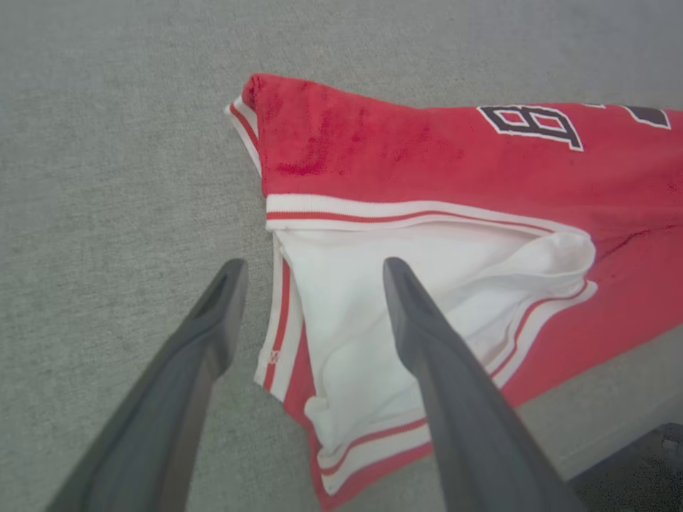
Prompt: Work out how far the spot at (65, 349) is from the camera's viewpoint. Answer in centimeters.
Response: 14.3 cm

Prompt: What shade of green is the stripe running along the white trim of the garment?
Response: The stripe is red, not green.

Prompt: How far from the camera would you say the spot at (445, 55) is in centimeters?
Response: 24.7 cm

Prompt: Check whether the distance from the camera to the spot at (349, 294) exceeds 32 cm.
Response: no

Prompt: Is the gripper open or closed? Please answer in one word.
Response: Open

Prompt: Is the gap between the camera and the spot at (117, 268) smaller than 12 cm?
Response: no

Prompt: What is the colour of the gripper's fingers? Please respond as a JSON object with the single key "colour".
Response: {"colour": "grey"}

